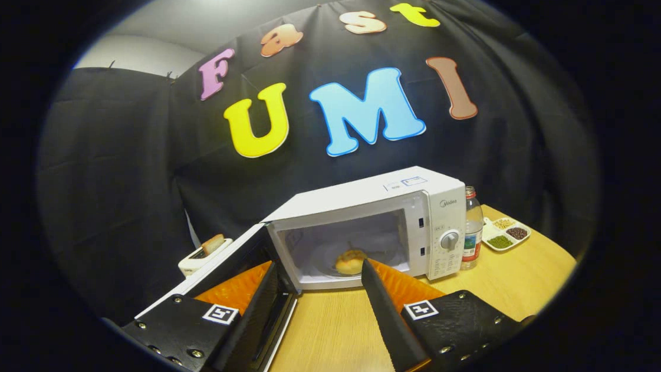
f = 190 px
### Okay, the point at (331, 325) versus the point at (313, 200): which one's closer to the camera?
the point at (331, 325)

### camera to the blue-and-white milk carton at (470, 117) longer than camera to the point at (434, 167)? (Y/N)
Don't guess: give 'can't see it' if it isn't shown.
can't see it

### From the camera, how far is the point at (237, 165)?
75.4 centimetres

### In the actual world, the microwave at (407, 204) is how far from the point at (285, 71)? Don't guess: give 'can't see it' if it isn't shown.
74.7 centimetres

